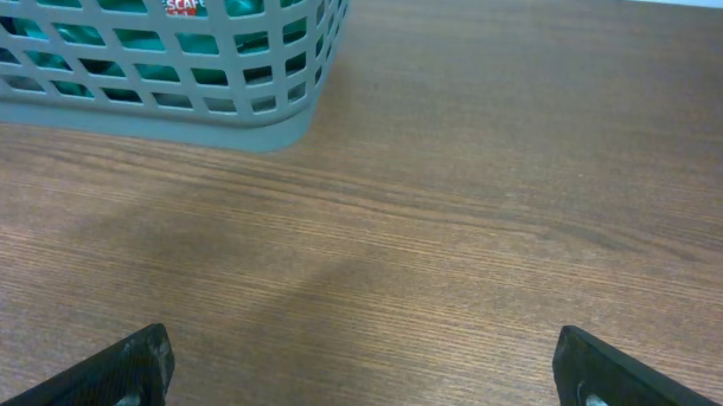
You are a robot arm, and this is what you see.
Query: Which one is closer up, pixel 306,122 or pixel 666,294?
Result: pixel 666,294
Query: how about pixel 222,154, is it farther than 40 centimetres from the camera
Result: No
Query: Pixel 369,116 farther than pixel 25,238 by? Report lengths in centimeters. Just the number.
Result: 8.7
